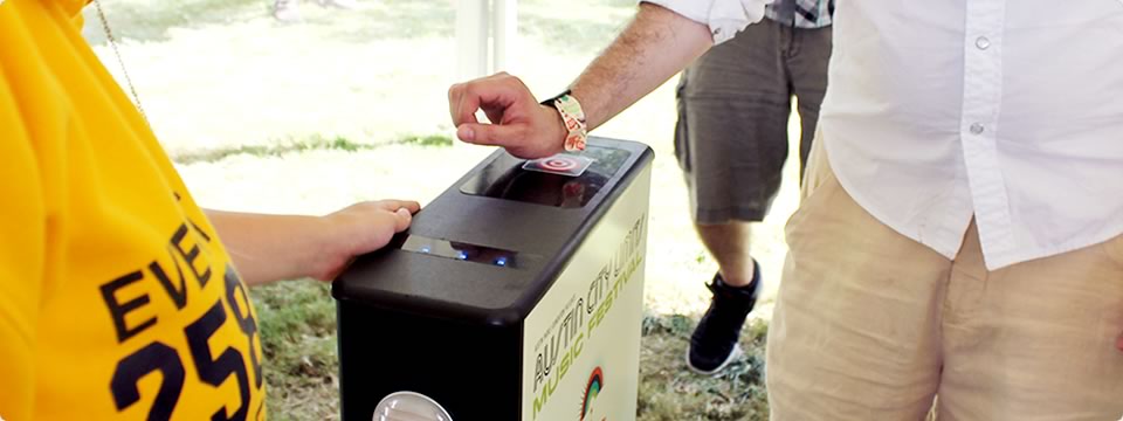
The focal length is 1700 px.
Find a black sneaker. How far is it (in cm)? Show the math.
Pixel: (722, 325)
Opposite edges: (698, 372), (753, 262)
Size in the image = √((753 − 698)² + (372 − 262)²) = 123 px
Real size ≈ 22.4 cm
Depth = focal length × real size ÷ size in the image = 1700 × 22.4 ÷ 123 = 309.6 cm
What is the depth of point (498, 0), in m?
3.653
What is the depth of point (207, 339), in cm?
126.8
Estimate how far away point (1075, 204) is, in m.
1.670
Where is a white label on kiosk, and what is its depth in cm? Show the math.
Pixel: (560, 165)
Opposite edges: (523, 165), (592, 164)
Size in the image = √((592 − 523)² + (165 − 164)²) = 69 px
Real size ≈ 7.2 cm
Depth = focal length × real size ÷ size in the image = 1700 × 7.2 ÷ 69 = 177.4 cm
